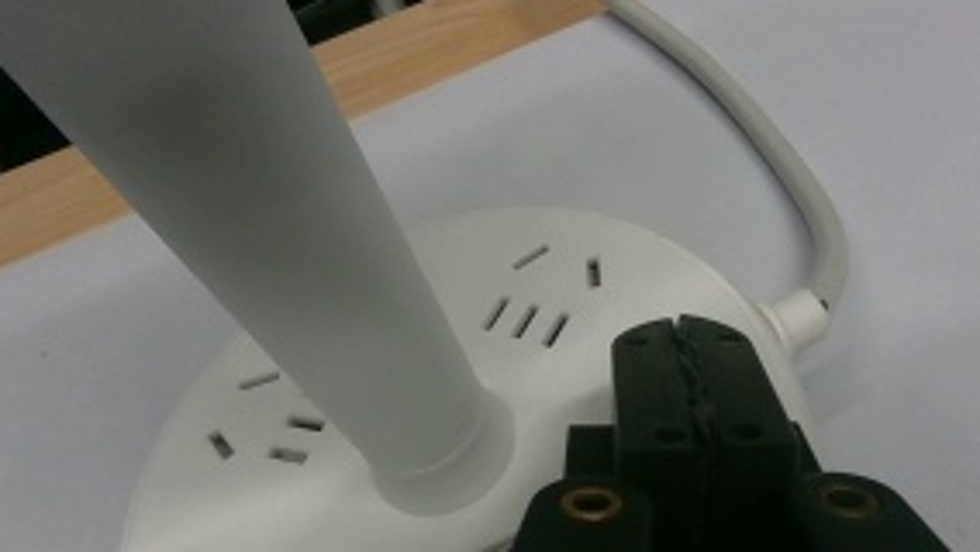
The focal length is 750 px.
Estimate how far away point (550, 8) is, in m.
0.286
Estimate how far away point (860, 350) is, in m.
0.157
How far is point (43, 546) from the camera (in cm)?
16.5
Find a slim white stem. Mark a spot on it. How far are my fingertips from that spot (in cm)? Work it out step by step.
Where the fingertips would meet: at (668, 409), depth ≈ 11.4 cm
Slim white stem: at (243, 205), depth ≈ 7.1 cm
Ahead = object depth - fingertip depth = 7.1 - 11.4 = -4.3 cm
Right of the fingertips ≈ -4.4 cm
Down from the fingertips ≈ -2.2 cm
Distance = √(ahead² + right² + down²) = √((-4.3)² + (-4.4)² + (-2.2)²) = 6.5 cm
